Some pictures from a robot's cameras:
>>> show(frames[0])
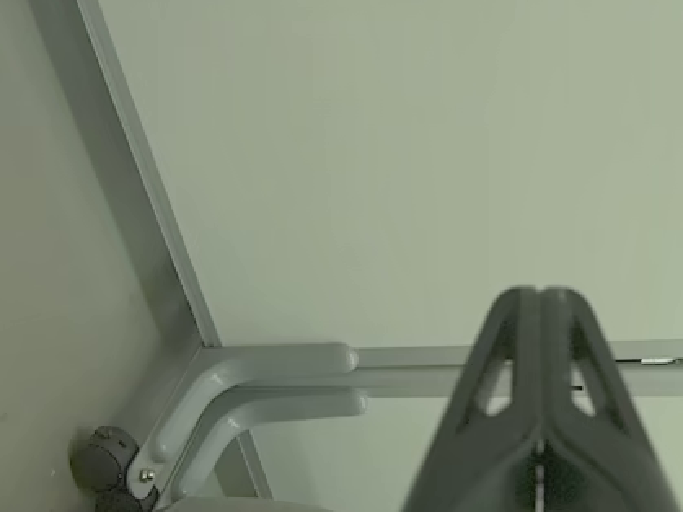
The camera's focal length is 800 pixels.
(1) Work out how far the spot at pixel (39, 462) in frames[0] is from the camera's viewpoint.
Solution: 805 millimetres
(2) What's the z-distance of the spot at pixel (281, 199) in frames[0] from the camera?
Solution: 854 millimetres
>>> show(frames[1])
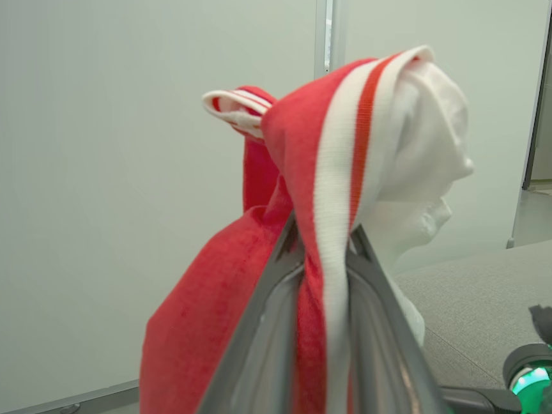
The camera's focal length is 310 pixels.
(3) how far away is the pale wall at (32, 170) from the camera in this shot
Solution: 605 millimetres
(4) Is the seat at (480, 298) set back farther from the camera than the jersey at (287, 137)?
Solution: yep
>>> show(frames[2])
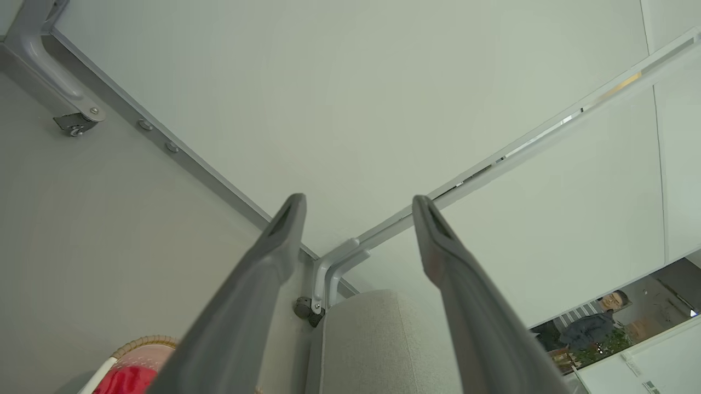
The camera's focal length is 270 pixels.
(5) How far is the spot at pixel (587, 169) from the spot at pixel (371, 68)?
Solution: 756 millimetres
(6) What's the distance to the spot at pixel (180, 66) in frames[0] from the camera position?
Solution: 798 millimetres
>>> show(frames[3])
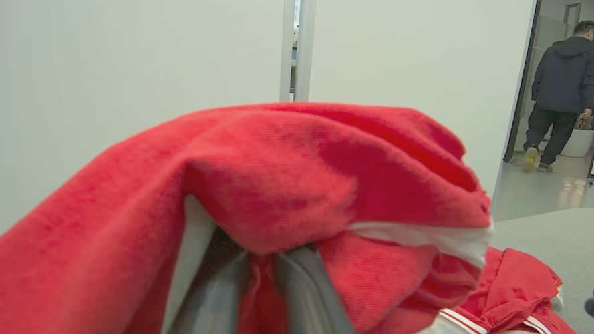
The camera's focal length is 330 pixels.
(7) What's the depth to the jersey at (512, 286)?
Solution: 489 millimetres
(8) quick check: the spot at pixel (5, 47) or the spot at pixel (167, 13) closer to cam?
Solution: the spot at pixel (5, 47)
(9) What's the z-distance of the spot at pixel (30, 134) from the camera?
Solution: 554 millimetres
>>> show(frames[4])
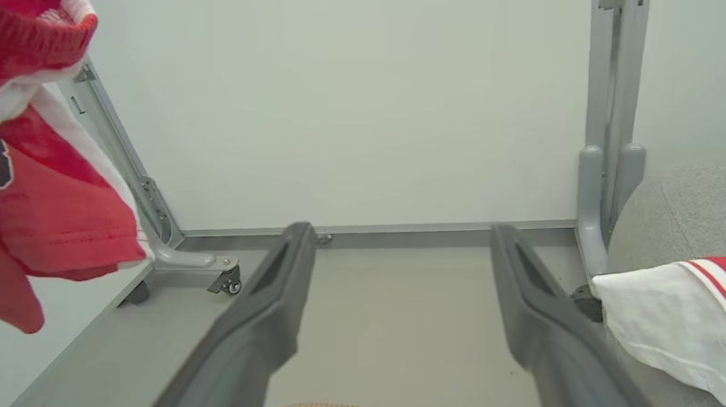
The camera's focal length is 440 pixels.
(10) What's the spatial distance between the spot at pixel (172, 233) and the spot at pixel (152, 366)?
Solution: 359 millimetres
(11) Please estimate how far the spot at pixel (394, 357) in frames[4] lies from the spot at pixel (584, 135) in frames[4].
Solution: 509 millimetres
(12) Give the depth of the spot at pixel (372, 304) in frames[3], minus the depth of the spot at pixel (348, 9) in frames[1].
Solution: -667 millimetres
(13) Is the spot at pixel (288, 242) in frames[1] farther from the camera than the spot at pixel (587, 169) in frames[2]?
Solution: nope
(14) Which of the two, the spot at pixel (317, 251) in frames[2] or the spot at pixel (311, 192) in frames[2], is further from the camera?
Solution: the spot at pixel (317, 251) in frames[2]
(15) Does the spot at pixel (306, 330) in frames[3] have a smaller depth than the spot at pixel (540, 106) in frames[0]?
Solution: yep
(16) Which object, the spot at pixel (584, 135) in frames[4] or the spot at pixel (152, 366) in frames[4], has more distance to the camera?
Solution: the spot at pixel (152, 366) in frames[4]
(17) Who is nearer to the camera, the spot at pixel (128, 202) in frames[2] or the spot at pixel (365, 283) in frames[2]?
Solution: the spot at pixel (128, 202) in frames[2]
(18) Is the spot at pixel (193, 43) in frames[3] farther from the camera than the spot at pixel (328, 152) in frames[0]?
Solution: nope
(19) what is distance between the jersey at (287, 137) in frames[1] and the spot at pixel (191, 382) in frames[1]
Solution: 78 millimetres
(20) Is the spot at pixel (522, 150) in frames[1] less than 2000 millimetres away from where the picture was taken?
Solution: yep
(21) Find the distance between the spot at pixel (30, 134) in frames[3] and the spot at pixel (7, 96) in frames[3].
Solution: 76 millimetres
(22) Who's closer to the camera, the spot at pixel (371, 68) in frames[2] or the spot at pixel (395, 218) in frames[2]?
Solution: the spot at pixel (371, 68) in frames[2]
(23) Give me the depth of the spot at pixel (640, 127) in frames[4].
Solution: 720 millimetres
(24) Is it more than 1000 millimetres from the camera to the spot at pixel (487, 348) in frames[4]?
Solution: nope
